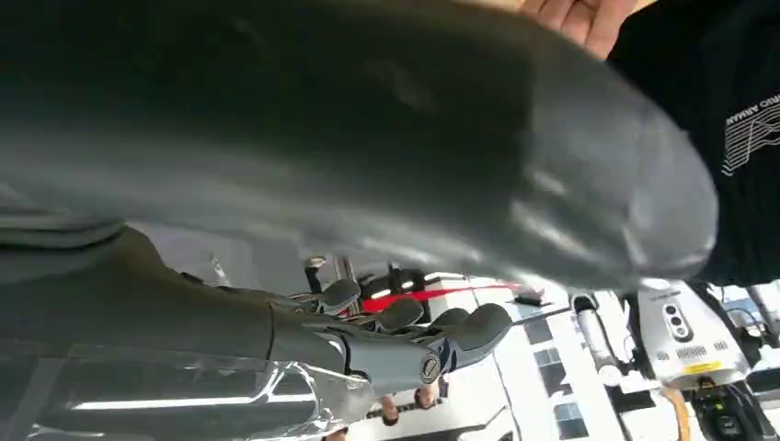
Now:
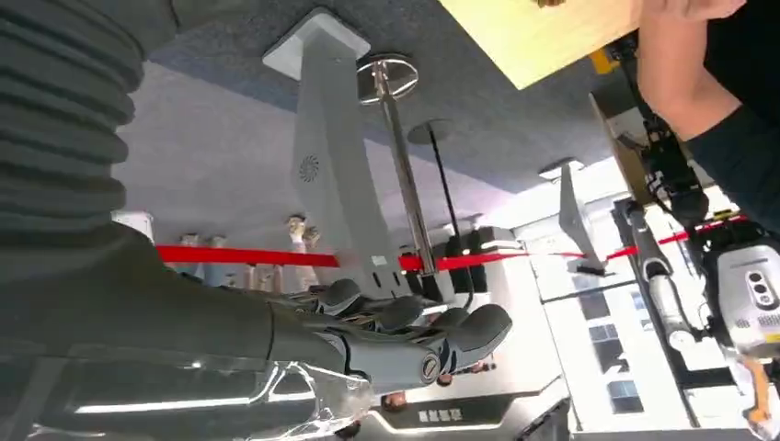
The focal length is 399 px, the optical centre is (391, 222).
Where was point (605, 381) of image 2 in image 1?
[551, 405]
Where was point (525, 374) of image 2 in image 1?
[471, 408]
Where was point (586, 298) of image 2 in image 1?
[529, 325]
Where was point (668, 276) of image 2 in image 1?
[594, 310]
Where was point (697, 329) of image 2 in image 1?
[623, 362]
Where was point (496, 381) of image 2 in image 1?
[442, 417]
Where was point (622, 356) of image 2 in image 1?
[565, 381]
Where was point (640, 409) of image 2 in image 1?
[585, 432]
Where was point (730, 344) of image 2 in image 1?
[653, 376]
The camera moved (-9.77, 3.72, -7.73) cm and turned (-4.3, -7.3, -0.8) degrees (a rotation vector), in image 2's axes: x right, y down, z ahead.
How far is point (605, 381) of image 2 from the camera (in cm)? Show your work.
Match in image 1: (551, 405)
Lens distortion: small
Corrected for the turn = (551, 405) rotated by (4.3, 7.3, 0.8) degrees = (605, 382)
Shift in y = 382 - 381 = 1 px, too small to triangulate
Depth by eye ≈ 502.4 cm
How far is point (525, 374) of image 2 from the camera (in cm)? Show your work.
Match in image 1: (471, 408)
Lens distortion: small
Corrected for the turn = (471, 408) rotated by (4.3, 7.3, 0.8) degrees = (520, 380)
Shift in y = 380 - 374 = 6 px, too small to triangulate
Depth by eye ≈ 511.2 cm
